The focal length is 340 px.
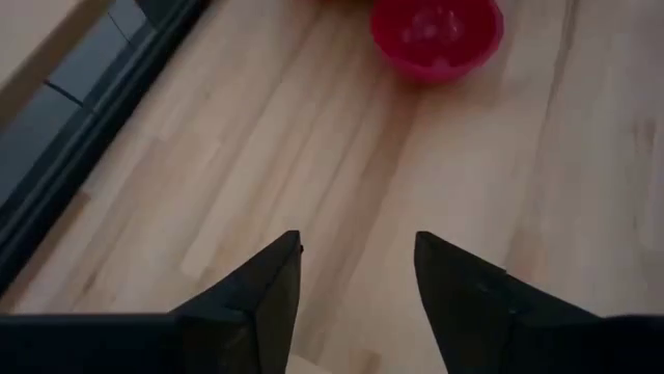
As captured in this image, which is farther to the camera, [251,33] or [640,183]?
[251,33]

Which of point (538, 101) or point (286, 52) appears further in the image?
point (286, 52)

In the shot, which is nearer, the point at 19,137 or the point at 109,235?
the point at 109,235

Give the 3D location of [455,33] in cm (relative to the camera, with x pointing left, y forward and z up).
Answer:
(-11.7, 32.3, 15.2)

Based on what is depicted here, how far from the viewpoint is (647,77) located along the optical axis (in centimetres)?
32.0

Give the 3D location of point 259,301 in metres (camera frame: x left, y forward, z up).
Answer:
(0.014, 0.061, -0.020)

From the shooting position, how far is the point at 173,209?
30.6 centimetres

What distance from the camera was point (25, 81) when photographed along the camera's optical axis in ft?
1.12

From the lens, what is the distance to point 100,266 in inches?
11.50

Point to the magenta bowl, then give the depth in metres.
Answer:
[436,37], 0.330 metres

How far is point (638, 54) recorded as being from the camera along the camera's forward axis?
0.33 meters

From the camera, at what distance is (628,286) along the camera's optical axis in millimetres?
257

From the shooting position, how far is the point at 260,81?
34.9cm

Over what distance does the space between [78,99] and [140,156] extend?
3.81 inches

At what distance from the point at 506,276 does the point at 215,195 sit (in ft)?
0.91

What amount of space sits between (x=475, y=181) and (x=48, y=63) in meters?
0.45

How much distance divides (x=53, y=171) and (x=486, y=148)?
40.4 cm

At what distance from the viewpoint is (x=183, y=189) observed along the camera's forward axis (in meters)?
0.31
